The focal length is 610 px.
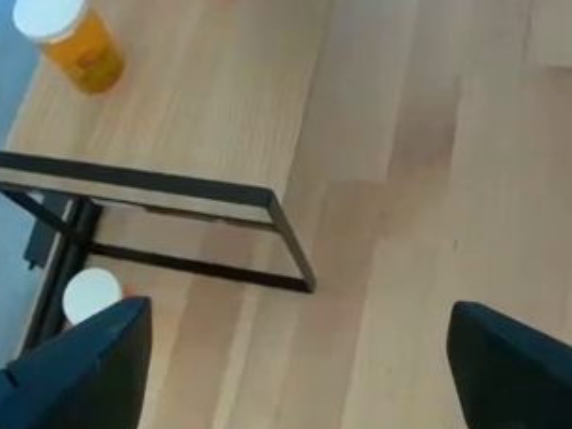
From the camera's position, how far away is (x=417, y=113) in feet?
1.708

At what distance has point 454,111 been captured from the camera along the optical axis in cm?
51.6

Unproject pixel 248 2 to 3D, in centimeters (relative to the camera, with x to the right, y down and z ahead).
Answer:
(-2.6, -14.2, 40.9)

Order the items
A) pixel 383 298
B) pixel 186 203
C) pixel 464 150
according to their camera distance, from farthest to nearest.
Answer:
pixel 464 150 > pixel 383 298 > pixel 186 203

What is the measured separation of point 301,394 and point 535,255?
20.1 centimetres

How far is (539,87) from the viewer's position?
1.679 ft

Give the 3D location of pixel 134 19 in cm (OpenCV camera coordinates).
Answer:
(-10.7, -13.7, 42.1)

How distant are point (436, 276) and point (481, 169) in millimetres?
96

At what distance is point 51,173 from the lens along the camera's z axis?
1.146 ft

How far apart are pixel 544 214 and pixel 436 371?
146mm

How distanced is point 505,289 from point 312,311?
5.61 inches

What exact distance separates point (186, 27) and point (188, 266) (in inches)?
7.60

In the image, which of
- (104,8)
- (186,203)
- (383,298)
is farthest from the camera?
(383,298)

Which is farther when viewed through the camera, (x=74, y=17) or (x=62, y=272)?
(x=62, y=272)

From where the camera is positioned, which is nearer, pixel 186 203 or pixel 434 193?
pixel 186 203

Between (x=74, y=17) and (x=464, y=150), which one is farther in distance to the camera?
(x=464, y=150)

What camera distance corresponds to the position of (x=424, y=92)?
527mm

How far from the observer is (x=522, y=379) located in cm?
8.3

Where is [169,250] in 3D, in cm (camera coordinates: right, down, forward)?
(-9.9, 3.0, 50.9)

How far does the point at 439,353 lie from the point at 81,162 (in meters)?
0.281

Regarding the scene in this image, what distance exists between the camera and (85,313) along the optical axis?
427 millimetres

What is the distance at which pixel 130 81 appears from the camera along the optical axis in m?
0.401

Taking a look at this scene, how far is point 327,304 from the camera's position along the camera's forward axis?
0.471 meters
